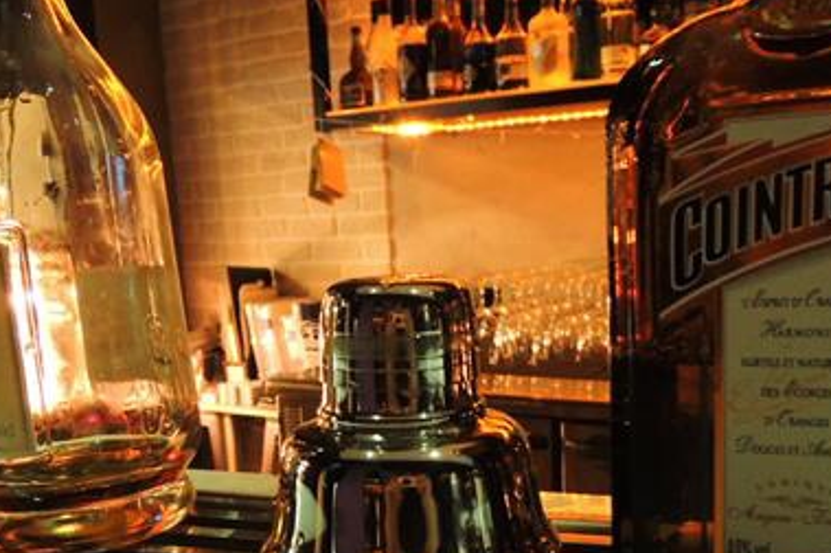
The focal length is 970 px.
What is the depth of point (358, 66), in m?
2.67
